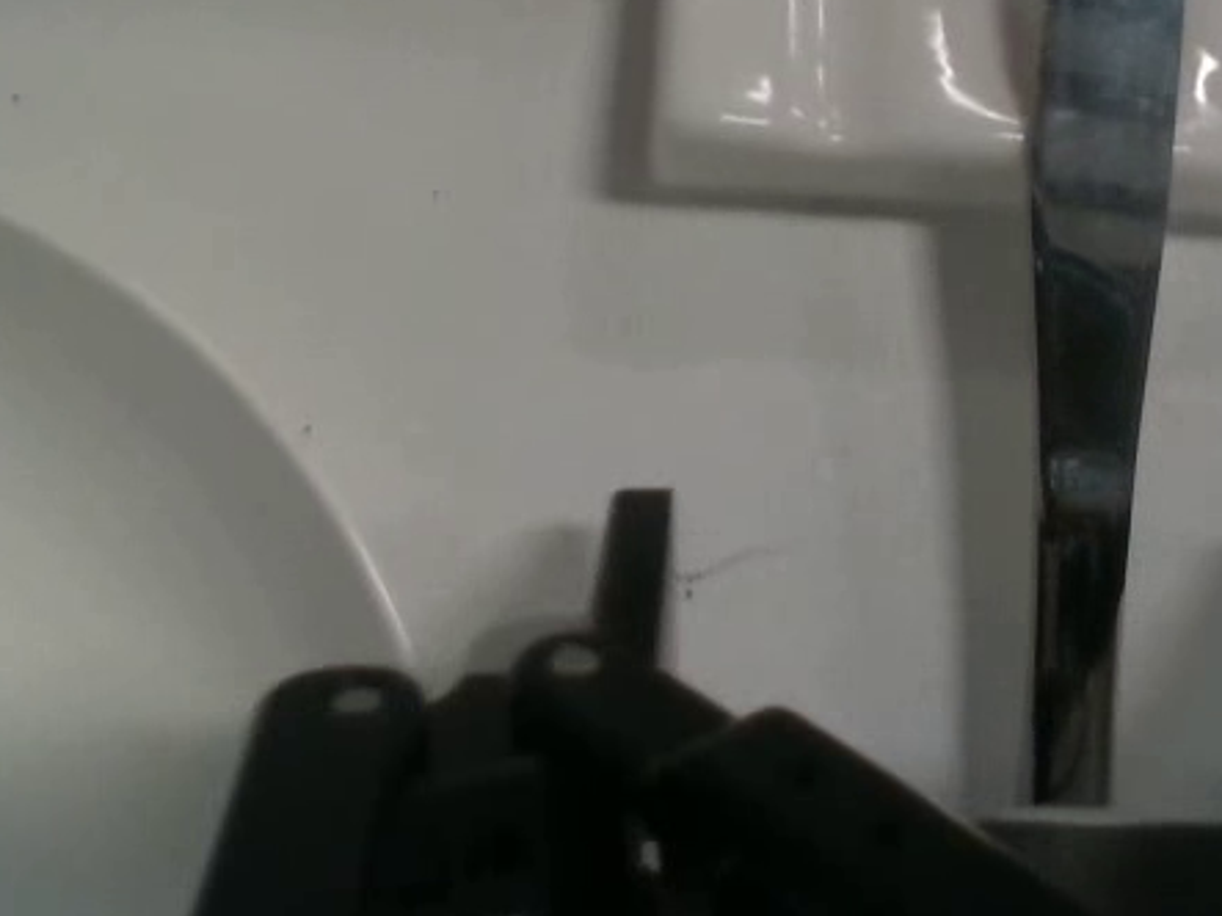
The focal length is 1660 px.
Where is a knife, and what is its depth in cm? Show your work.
Pixel: (1115, 15)
Endpoints: (1033, 198), (1165, 209)
Size in the image = sqrt((1165 - 1033)^2 + (209 - 198)^2) = 132 px
Physical size ≈ 1.6 cm
Depth = focal length * physical size / size in the image = 1660 * 1.6 / 132 = 20.1 cm
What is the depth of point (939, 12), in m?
0.208
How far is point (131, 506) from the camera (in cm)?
19.2
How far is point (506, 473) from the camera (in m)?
0.209
